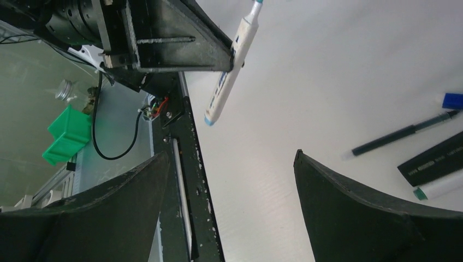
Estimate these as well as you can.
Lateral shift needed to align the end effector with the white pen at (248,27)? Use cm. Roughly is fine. 1 cm to the right, roughly.
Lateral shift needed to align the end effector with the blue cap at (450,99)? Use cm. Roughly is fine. 22 cm to the right, roughly.
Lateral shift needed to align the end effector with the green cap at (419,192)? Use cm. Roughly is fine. 18 cm to the right, roughly.
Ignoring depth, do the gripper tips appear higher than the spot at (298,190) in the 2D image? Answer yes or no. Yes.
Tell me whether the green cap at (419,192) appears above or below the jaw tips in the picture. The green cap at (419,192) appears below the jaw tips in the picture.
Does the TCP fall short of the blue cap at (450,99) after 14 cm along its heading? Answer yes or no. No.
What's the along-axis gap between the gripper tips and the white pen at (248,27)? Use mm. 70 mm ahead.
